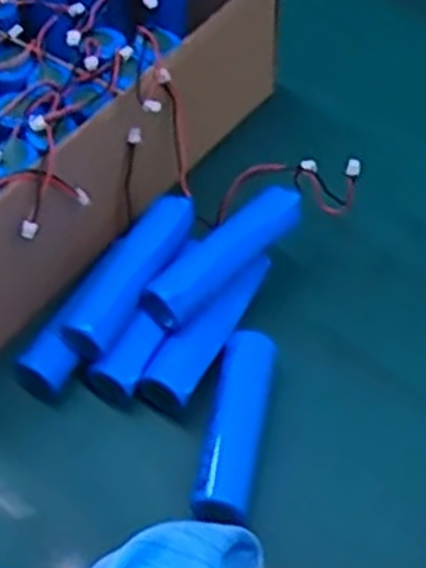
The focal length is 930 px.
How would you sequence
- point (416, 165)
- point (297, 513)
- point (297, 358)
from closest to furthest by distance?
point (297, 513) < point (297, 358) < point (416, 165)

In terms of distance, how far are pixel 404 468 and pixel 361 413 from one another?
2.4 centimetres

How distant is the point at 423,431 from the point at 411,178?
0.120m

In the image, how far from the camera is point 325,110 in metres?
0.426

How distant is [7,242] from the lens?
1.045 feet

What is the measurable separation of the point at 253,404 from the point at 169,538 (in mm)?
97

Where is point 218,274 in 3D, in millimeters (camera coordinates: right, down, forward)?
(2, -4, 334)

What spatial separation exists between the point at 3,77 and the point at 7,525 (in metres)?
0.160

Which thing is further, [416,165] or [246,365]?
[416,165]

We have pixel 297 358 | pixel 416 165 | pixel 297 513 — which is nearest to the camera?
pixel 297 513

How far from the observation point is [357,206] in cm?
38.1

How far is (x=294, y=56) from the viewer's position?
0.438 m

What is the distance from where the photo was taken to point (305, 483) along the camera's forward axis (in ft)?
1.044

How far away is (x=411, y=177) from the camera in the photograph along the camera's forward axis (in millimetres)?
402

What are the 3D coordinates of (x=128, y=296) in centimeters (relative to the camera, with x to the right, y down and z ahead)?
(-3.0, 0.4, 33.0)

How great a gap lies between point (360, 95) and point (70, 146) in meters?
0.166

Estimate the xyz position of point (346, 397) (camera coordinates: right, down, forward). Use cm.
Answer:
(4.8, 4.1, 33.8)

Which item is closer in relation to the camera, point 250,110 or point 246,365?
point 246,365

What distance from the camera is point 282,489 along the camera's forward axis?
0.316m

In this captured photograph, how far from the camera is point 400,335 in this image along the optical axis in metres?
0.351

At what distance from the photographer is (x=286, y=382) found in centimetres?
33.8

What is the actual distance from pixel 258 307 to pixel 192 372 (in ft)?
0.132

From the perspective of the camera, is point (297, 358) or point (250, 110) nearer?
point (297, 358)
